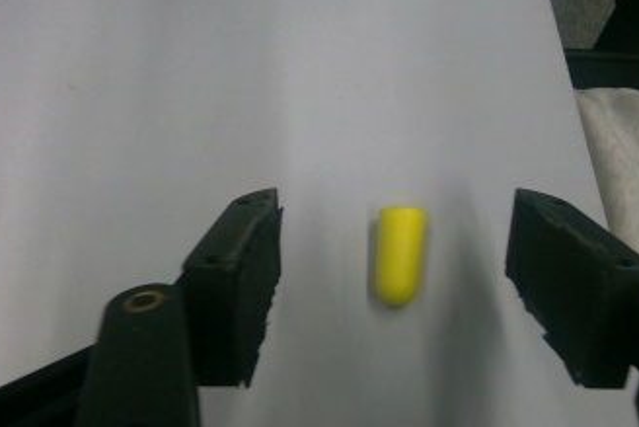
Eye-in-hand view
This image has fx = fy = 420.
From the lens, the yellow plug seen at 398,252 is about 10.9 cm away.
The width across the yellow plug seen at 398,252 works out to 1.2 cm.
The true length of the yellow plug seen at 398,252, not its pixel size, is 2.6 cm.
